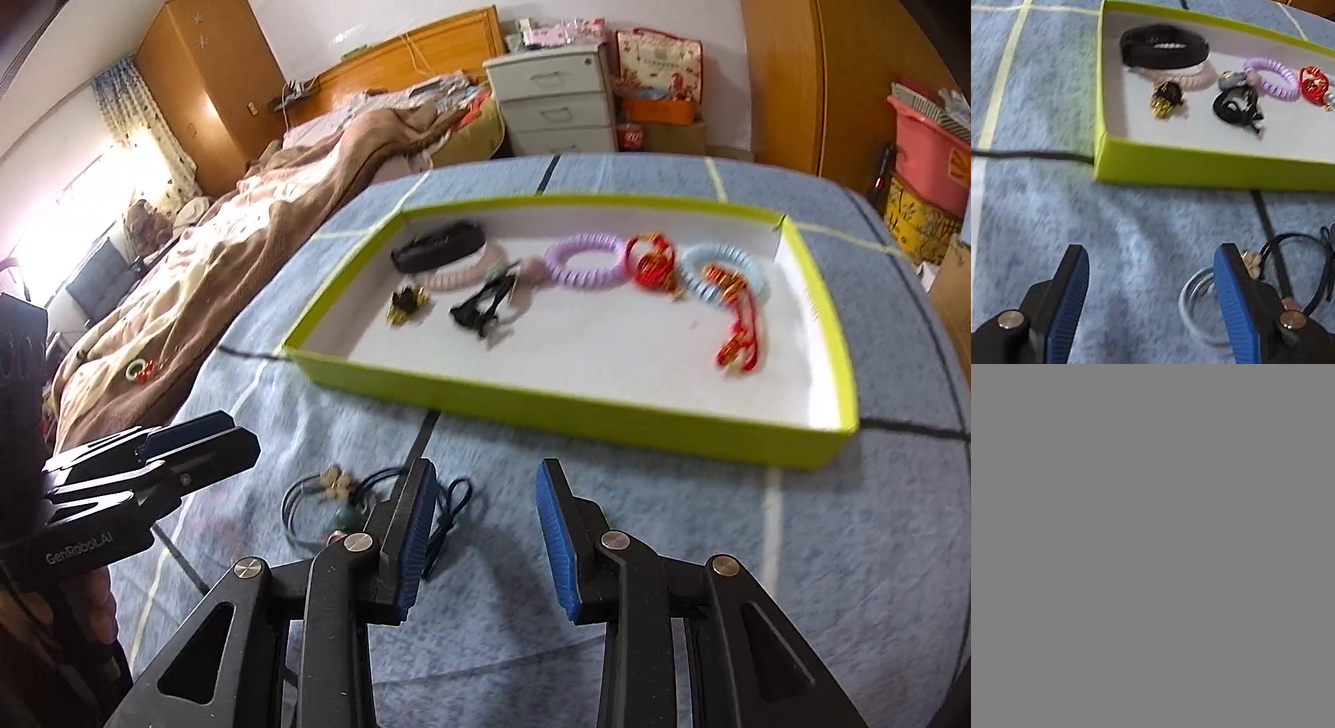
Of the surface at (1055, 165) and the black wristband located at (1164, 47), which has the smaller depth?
The surface at (1055, 165).
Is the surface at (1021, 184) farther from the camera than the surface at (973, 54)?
No.
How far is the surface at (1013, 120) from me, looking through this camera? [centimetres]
18.5 cm.
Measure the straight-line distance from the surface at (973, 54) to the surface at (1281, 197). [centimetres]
22.9 cm.
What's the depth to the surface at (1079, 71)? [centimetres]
22.5 cm.
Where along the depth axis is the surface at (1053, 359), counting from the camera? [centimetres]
7.1 cm.
